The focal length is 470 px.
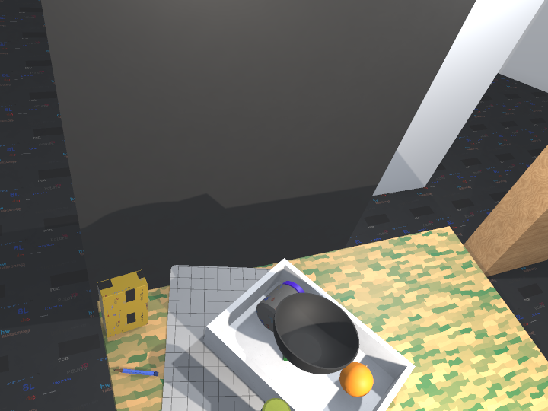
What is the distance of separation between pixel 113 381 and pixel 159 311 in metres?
0.177

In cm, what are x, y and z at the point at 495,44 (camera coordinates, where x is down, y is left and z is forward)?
(-66.2, -91.3, 193.4)

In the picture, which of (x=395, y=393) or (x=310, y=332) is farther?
(x=310, y=332)

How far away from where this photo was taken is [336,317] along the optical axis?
3.425 feet

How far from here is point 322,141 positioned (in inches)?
57.35

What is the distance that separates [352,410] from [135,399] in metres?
0.449

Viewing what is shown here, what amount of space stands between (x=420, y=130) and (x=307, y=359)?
4.991 feet

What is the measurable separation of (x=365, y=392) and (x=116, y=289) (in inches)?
21.60

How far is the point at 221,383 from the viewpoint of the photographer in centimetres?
98.0

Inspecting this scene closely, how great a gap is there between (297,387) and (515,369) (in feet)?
1.854

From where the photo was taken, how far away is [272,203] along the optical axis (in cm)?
161.2

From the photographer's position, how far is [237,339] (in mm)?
1049

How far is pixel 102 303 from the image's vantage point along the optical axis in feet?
2.955

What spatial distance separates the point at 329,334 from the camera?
104.0cm

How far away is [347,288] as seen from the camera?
120.7cm

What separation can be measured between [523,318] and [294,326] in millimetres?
1597

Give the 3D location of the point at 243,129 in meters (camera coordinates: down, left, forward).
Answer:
(-0.210, 0.082, 1.297)

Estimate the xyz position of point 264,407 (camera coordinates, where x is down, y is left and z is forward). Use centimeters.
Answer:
(36.1, 1.7, 83.4)

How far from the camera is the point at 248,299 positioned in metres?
1.055
